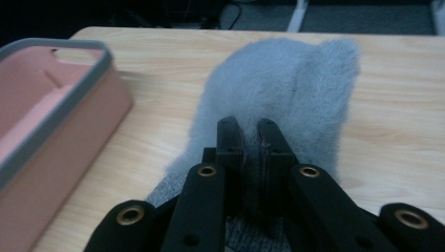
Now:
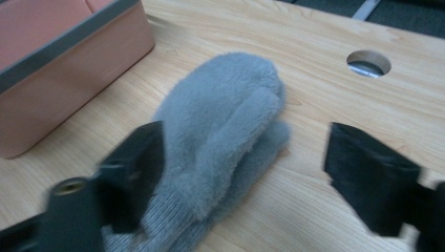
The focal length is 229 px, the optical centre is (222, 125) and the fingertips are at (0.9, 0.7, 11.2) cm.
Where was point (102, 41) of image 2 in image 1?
[84, 113]
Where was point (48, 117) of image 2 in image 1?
[38, 216]
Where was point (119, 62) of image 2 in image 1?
[103, 128]
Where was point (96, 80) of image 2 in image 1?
[84, 154]
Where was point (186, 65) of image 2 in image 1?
[174, 112]
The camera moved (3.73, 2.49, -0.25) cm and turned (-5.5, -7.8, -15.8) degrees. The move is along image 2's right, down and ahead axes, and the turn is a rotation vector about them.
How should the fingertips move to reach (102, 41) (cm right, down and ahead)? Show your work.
In image 1: (84, 113)
Lens distortion: small
With the camera's turn undone = (84, 113) rotated by (5.5, 7.8, 15.8) degrees = (132, 61)
Parallax in x = 132 - 102 = 30 px
Pixels from centre = 132 - 222 = -90 px
Depth = (focal length * move right - pixels from centre * move ahead) / parallax = (229 * 3.73 - (-90) * (-0.25)) / 30 = (854.17 - 22.5) / 30 = 831.67 / 30 = 27.7 cm
Right of the camera ≈ -14.6 cm
Down from the camera ≈ -10.3 cm
From the fingertips = (right, down, depth) - fingertips = (-14.6, -10.3, 27.7) - (0.9, 0.7, 11.2) = (-15.5, -11.0, 16.5) cm
If I closed now, would that point be between the fingertips? no
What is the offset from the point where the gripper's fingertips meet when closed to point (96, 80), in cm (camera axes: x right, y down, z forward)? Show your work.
In image 1: (84, 154)
Lens distortion: small
With the camera's turn undone = (84, 154) rotated by (5.5, 7.8, 15.8) degrees = (124, 99)
Parallax in x = 124 - 96 = 28 px
Pixels from centre = 124 - 222 = -98 px
Depth = (focal length * move right - pixels from centre * move ahead) / parallax = (229 * 3.73 - (-98) * (-0.25)) / 28 = (854.17 - 24.5) / 28 = 829.67 / 28 = 29.6 cm
Right of the camera = (x - centre x) * depth / focal length = (96 - 222) * 29.6 / 229 = -16.3 cm
Down from the camera = (y - centre y) * depth / focal length = (80 - 125) * 29.6 / 229 = -5.8 cm
From the fingertips = (right, down, depth) - fingertips = (-16.3, -5.8, 29.6) - (0.9, 0.7, 11.2) = (-17.2, -6.5, 18.4) cm
If I closed now, would that point be between the fingertips? no
